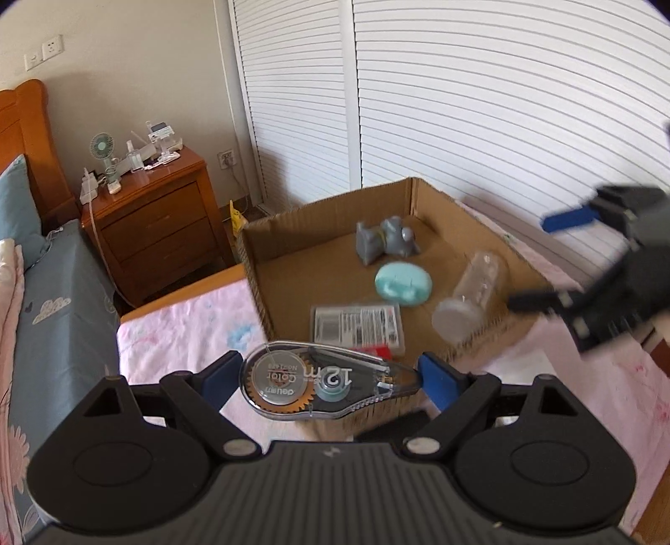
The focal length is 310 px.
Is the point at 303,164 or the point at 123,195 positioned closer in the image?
the point at 123,195

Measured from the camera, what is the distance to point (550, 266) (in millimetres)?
357

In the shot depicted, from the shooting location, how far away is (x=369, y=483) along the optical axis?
0.05 meters

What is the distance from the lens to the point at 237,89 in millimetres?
1183

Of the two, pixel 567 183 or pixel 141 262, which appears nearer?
pixel 567 183

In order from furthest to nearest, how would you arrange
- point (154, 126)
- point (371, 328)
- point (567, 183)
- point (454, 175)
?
point (154, 126)
point (454, 175)
point (567, 183)
point (371, 328)

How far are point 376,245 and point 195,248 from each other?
3.100 feet

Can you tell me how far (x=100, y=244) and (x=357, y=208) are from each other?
2.959 ft

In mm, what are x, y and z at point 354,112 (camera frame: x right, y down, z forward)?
(58, -431, 711)

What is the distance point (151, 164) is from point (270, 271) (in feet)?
3.07

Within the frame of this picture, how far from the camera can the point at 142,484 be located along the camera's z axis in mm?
43

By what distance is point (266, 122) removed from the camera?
1.18 m

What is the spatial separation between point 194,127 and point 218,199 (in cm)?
39.7

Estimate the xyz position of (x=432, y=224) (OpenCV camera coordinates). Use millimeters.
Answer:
(137, -78, 407)

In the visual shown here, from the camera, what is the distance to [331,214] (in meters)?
0.39

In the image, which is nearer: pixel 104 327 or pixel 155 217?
pixel 104 327

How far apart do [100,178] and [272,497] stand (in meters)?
1.30

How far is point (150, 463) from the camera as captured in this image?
49mm

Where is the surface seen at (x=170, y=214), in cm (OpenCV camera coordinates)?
(-55.8, -23.3, 96.1)

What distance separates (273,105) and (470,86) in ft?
2.78

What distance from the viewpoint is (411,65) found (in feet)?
1.67

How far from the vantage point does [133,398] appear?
0.242 ft

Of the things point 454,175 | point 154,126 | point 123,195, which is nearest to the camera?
point 454,175
